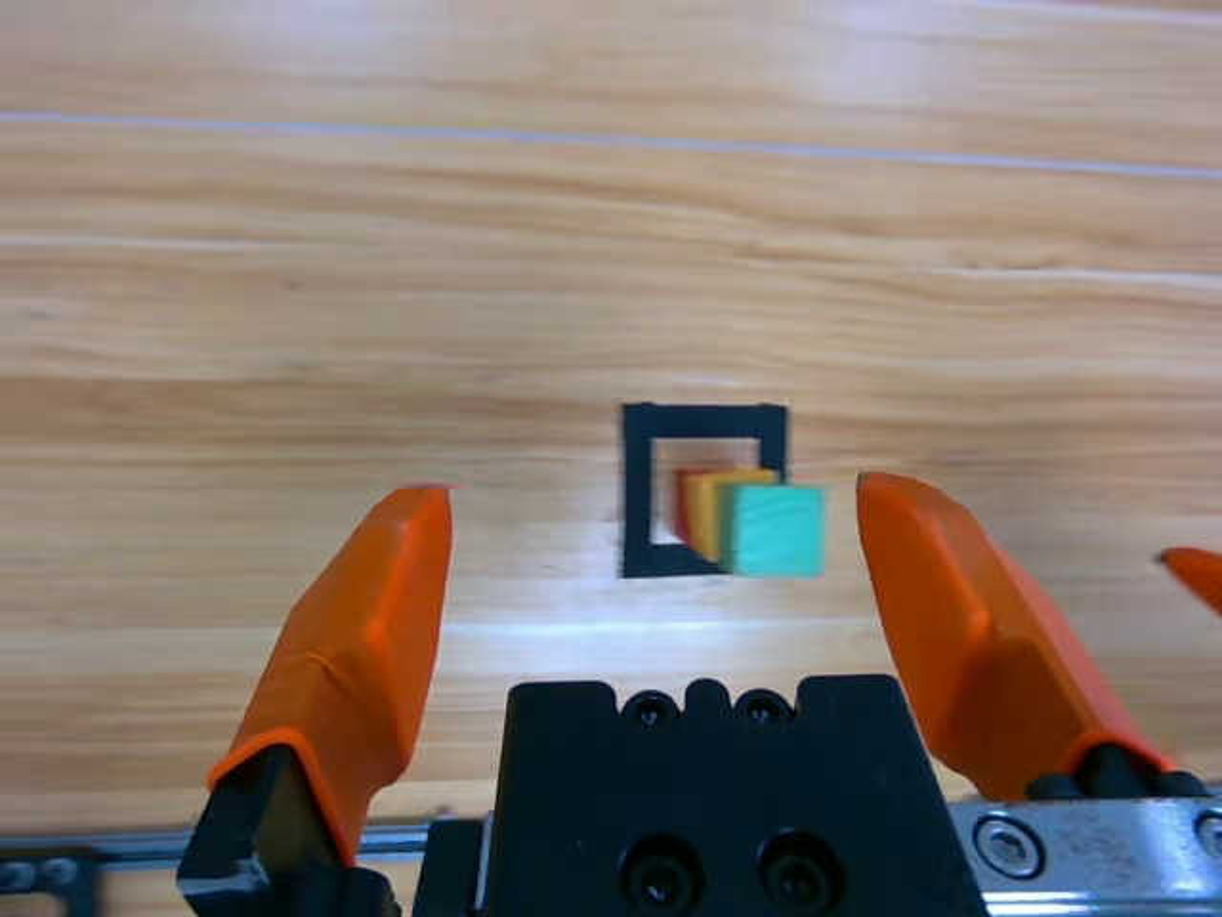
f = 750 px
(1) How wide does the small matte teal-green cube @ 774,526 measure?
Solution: 53 mm
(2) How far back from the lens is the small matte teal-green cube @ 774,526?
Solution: 373 mm
